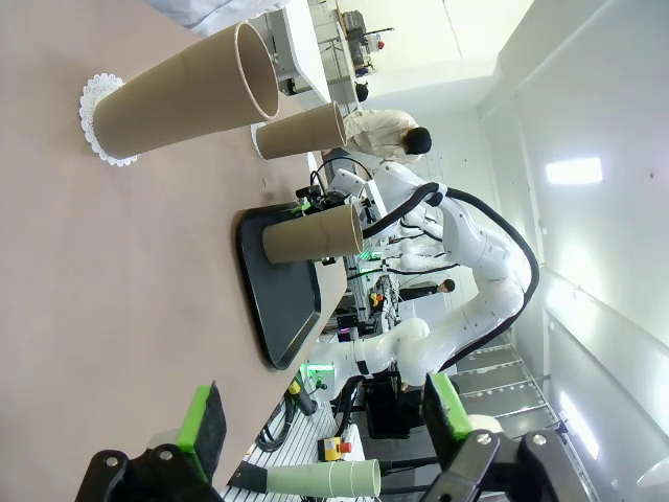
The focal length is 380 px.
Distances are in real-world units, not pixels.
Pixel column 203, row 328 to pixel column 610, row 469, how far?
~3819 mm
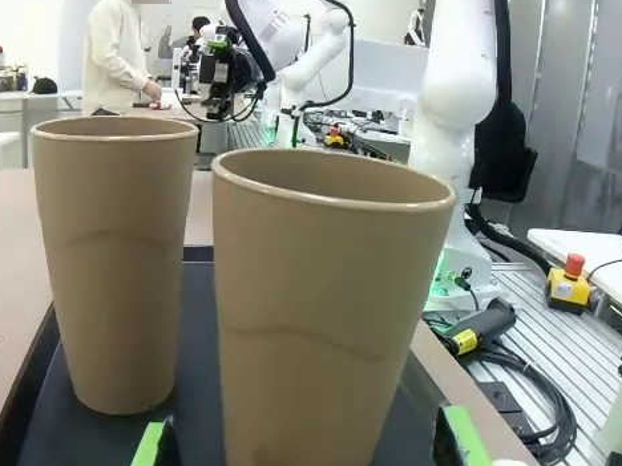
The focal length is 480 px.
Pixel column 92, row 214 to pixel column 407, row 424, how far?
~219 mm
